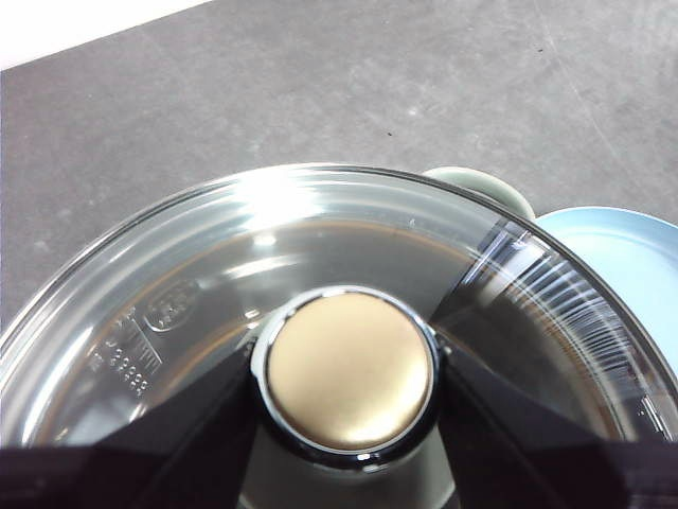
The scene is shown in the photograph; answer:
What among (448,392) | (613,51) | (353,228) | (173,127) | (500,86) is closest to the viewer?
(448,392)

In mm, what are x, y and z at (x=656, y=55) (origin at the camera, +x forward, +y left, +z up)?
(529, -340, 220)

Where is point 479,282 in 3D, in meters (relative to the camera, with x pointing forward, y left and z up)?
(0.168, -0.046, -0.010)

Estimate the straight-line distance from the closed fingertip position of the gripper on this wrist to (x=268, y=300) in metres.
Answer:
0.053

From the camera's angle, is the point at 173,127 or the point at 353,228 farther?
the point at 173,127

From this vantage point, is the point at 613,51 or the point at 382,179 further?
the point at 613,51

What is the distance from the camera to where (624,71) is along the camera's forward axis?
1.675ft

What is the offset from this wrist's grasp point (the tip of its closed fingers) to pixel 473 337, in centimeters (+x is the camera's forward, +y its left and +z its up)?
(3.6, -4.4, -0.2)

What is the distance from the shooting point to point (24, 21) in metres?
0.455

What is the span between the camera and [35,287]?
1.115 feet

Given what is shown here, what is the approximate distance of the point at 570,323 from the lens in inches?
6.13

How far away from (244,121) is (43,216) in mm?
182

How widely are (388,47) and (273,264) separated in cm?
41.7

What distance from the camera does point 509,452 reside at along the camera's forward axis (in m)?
0.080

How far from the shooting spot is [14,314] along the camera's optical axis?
32.8 cm

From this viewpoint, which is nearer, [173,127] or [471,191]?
[471,191]

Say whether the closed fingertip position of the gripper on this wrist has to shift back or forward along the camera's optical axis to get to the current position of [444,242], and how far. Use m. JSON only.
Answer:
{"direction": "forward", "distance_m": 0.039}

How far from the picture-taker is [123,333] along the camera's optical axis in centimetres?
15.8

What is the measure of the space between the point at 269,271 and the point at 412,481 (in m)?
0.092

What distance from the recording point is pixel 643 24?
0.564 meters

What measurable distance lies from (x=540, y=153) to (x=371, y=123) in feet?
0.512

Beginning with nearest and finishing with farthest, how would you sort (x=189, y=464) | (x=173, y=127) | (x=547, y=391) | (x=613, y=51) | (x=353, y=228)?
(x=189, y=464)
(x=547, y=391)
(x=353, y=228)
(x=173, y=127)
(x=613, y=51)

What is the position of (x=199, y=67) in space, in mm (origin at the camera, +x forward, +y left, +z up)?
(486, 148, 189)

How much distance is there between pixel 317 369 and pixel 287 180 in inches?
3.70

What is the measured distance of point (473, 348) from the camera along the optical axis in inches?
6.61

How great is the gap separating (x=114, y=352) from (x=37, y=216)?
0.918ft

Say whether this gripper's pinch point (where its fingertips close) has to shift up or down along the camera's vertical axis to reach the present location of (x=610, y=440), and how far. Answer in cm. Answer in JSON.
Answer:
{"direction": "down", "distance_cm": 2.7}
